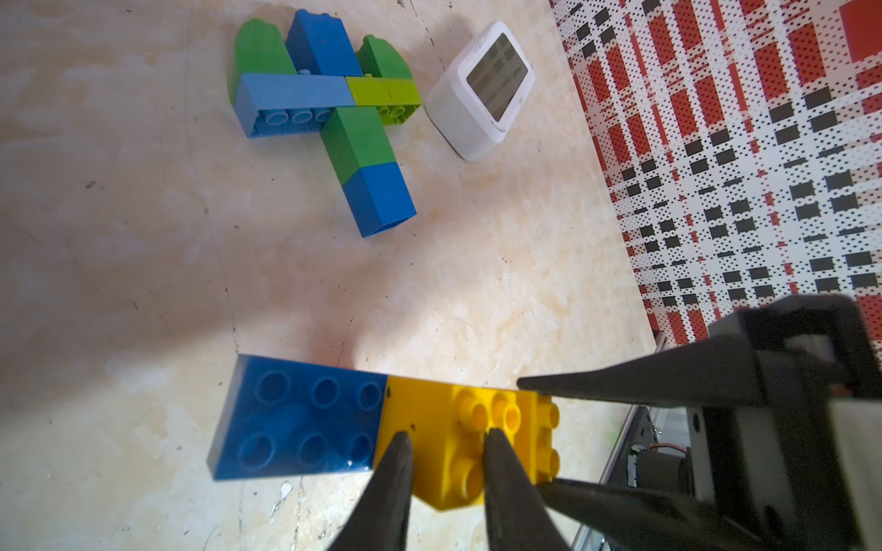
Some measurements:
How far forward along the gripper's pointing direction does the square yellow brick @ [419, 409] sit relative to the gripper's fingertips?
9 mm
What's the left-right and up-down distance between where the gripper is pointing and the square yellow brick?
left by 9 mm and up by 5 mm
